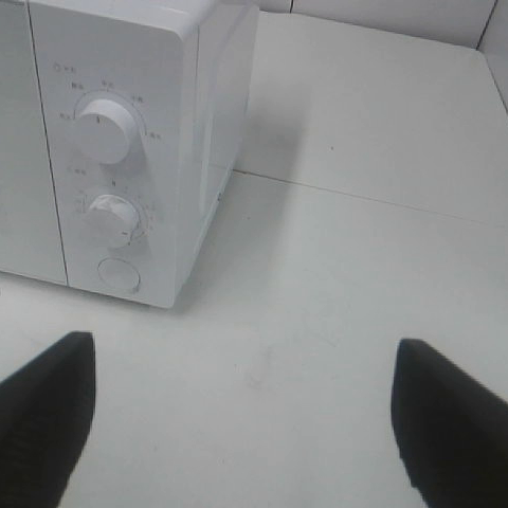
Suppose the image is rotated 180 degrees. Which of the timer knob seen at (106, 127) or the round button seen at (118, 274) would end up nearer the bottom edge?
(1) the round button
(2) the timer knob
2
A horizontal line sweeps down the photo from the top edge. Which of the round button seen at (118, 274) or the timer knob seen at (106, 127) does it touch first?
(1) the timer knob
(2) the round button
1
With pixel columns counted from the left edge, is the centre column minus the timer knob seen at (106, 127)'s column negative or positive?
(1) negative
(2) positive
2
